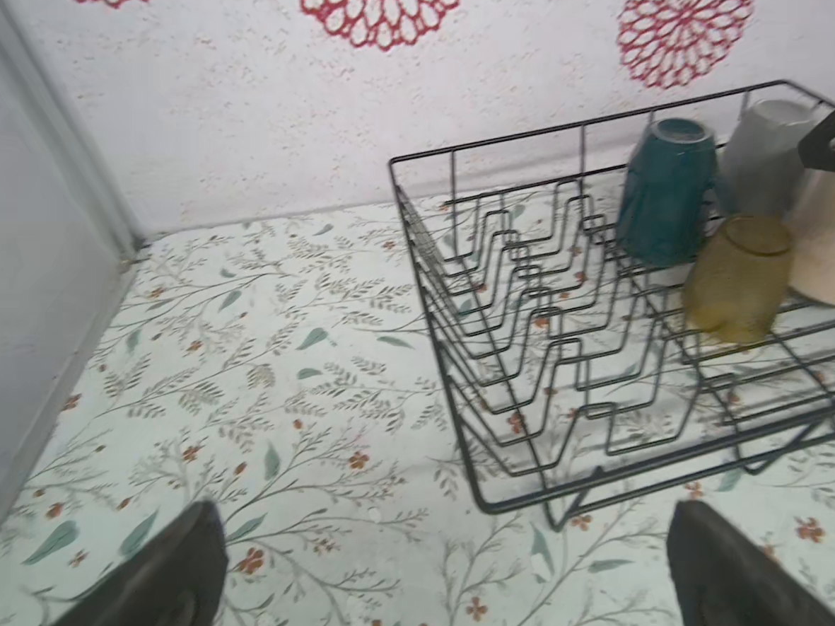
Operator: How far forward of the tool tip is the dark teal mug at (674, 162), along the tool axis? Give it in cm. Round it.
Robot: 33
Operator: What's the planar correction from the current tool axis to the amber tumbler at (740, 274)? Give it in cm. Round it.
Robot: 21 to the right, then 9 down
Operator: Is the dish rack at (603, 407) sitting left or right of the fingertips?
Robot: right
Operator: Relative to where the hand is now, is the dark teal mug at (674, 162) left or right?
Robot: right
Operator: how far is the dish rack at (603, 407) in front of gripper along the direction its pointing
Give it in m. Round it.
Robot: 0.22
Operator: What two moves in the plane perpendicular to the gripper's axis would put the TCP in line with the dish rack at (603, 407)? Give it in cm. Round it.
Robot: 11 to the right, then 18 down
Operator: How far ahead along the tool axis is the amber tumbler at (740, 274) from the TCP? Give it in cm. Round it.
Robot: 26
